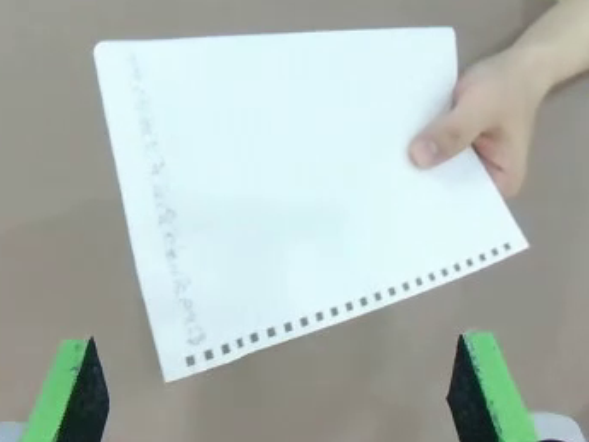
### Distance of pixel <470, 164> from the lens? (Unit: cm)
46.9 cm.

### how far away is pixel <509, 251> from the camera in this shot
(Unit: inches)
18.3 in.

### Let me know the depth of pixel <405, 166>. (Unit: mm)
465 mm.

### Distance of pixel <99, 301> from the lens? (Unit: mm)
438 mm.

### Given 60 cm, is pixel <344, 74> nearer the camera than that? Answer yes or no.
Yes.

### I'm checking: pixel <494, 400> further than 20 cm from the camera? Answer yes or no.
No.

